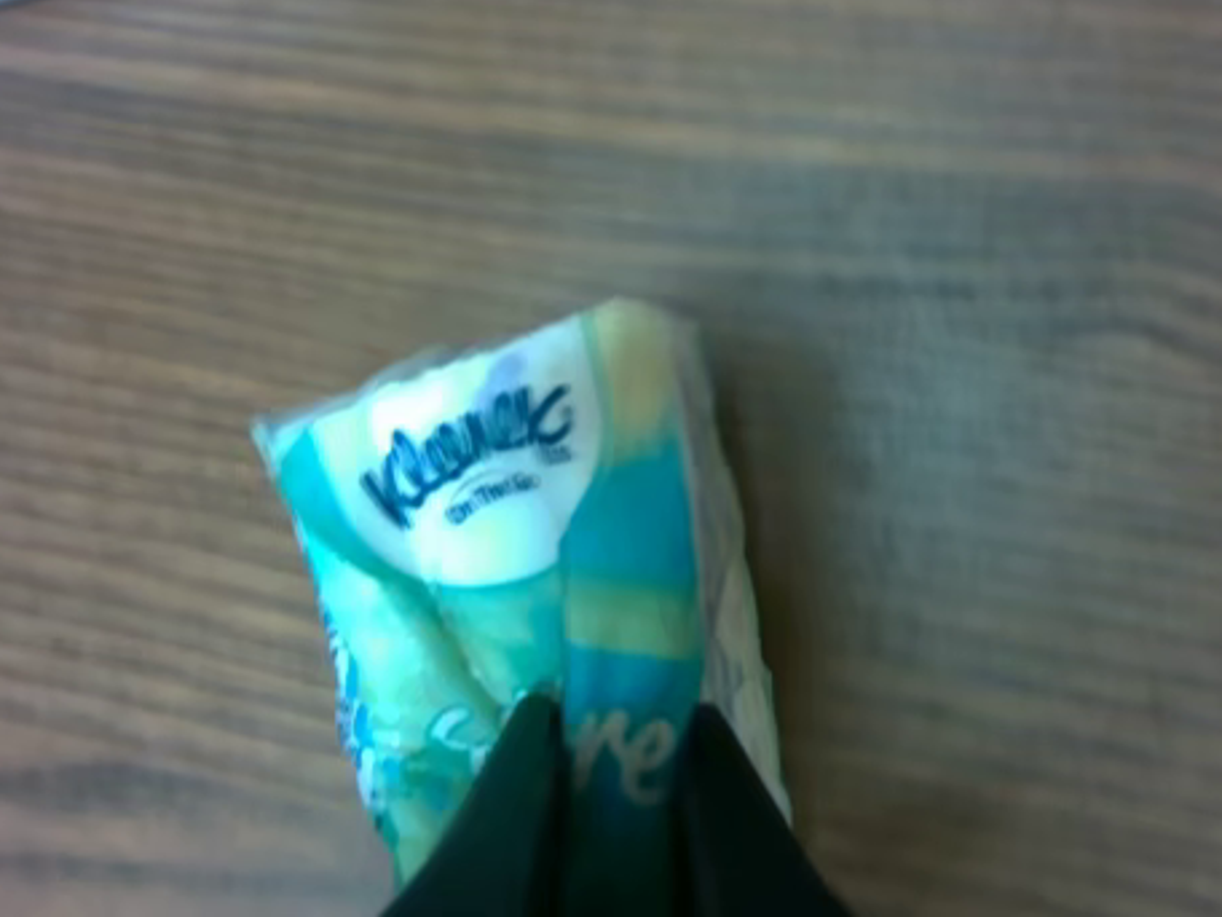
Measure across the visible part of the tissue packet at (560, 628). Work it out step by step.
Physical span ~ 4.6 cm
Edge pixels: (342, 692), (746, 575)
Apparent span = sqrt((746 - 342)**2 + (692 - 575)**2) = 421 px
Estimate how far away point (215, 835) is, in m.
0.115
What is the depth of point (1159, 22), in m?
0.108
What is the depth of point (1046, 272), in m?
0.108
